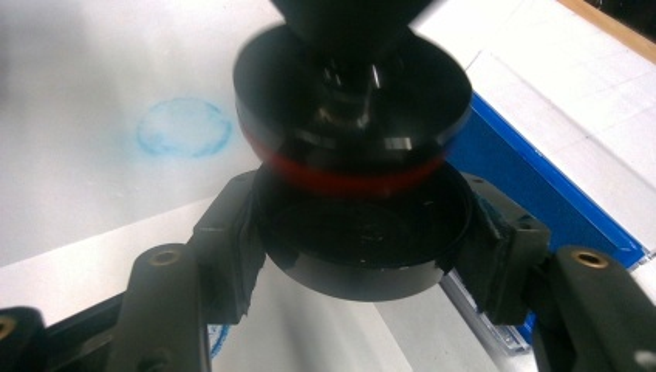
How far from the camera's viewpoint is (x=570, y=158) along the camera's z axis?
20.9cm

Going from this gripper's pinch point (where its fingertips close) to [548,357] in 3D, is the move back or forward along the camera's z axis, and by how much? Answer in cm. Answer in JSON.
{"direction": "back", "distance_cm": 5.1}

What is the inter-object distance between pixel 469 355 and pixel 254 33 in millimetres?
235

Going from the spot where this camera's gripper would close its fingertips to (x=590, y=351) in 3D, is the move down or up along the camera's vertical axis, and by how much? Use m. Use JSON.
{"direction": "down", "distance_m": 0.018}

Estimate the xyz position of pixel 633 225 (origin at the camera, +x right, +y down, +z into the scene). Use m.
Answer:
(0.169, 0.022, 0.185)

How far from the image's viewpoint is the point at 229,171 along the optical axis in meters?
0.168

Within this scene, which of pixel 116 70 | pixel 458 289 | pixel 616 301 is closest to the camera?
pixel 616 301

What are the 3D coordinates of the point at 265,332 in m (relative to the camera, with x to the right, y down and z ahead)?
(-0.024, 0.056, 0.127)

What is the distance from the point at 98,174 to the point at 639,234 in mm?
281

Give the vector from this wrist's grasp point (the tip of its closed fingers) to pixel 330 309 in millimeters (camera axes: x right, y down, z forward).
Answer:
(-8, 43, 23)

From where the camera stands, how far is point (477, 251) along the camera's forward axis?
0.081 metres

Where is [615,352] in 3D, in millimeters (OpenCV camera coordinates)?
(40, 23, 46)

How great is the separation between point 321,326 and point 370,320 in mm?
20

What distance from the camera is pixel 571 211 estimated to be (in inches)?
6.46

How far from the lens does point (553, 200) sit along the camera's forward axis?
167 millimetres

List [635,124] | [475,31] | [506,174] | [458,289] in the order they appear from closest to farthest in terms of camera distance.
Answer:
1. [458,289]
2. [506,174]
3. [635,124]
4. [475,31]

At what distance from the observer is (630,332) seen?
4.8 centimetres

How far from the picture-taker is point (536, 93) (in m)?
0.246

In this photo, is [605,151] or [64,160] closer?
[64,160]

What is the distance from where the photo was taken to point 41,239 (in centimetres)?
13.6

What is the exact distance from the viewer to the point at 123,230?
0.143 m

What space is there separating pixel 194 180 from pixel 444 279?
0.125 meters

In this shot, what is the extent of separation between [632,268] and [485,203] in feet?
0.414

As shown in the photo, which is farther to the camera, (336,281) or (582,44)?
(582,44)

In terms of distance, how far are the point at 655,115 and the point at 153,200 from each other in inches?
13.56

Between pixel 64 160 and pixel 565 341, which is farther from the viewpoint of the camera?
pixel 64 160

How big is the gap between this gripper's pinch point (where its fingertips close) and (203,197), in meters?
0.080
